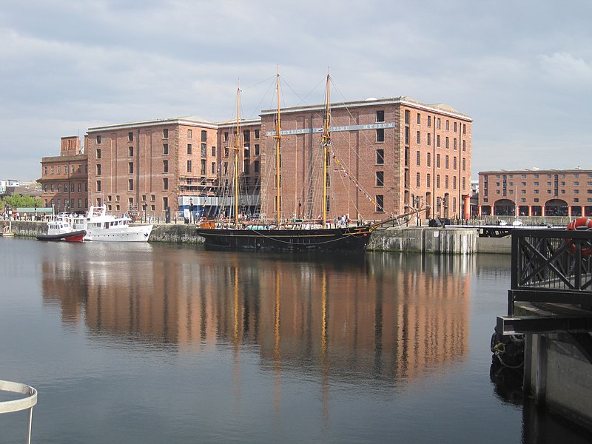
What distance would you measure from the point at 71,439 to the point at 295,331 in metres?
13.7

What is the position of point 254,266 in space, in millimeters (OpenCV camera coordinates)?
(-3726, 3923, 61312)

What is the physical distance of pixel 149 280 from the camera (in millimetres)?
48250

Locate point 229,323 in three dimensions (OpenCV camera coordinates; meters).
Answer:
(-3.01, 4.57, 30.92)

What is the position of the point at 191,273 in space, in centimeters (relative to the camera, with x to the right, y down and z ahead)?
(-822, 404, 5403)

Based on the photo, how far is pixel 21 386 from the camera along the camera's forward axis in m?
10.2

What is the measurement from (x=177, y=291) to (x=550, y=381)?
93.7 ft

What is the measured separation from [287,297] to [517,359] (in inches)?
785

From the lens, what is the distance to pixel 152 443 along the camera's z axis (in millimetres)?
16344

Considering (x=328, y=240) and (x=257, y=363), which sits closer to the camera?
(x=257, y=363)

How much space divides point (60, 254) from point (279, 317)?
51573 millimetres

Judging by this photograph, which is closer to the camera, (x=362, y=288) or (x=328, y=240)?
(x=362, y=288)

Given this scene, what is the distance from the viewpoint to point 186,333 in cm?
2864

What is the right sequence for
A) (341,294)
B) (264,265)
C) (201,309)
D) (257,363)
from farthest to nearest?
(264,265) > (341,294) > (201,309) > (257,363)

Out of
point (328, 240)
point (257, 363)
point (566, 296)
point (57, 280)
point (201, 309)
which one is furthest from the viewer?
point (328, 240)

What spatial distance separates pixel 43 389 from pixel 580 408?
48.9ft

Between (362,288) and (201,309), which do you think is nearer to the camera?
(201,309)

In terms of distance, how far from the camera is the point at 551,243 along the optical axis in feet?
58.2

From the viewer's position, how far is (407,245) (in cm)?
7800

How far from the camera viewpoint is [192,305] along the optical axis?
36219 millimetres

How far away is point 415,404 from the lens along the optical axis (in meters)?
19.2

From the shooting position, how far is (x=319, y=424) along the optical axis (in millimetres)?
17641

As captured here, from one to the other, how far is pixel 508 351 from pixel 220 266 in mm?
42099
